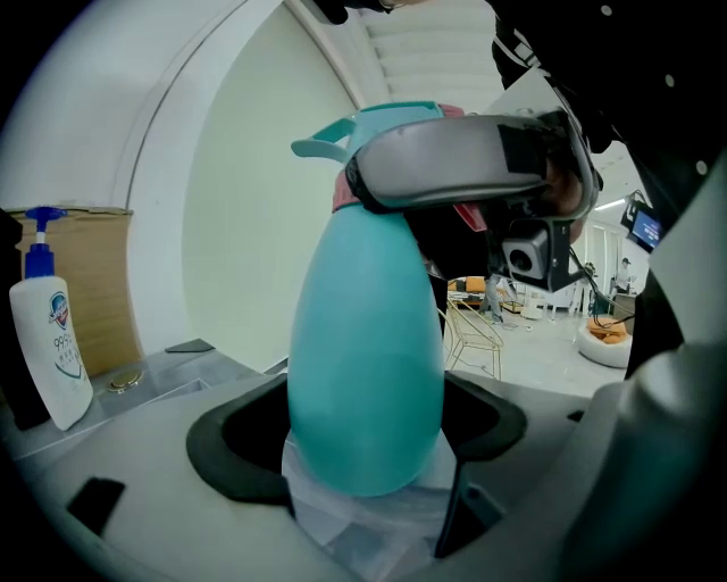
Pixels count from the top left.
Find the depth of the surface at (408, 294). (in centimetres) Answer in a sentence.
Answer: The depth of the surface at (408, 294) is 7.6 cm.
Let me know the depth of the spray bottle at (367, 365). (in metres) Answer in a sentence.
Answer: From the viewpoint of this photo, the spray bottle at (367, 365) is 0.066 m away.
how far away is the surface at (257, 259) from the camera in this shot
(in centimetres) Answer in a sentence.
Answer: The depth of the surface at (257, 259) is 55.4 cm.
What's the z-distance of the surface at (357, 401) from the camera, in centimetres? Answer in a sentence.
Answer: From where the picture was taken, the surface at (357, 401) is about 6.4 cm away.
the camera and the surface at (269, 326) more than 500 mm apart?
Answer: Yep
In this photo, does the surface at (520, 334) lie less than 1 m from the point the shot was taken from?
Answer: Nope
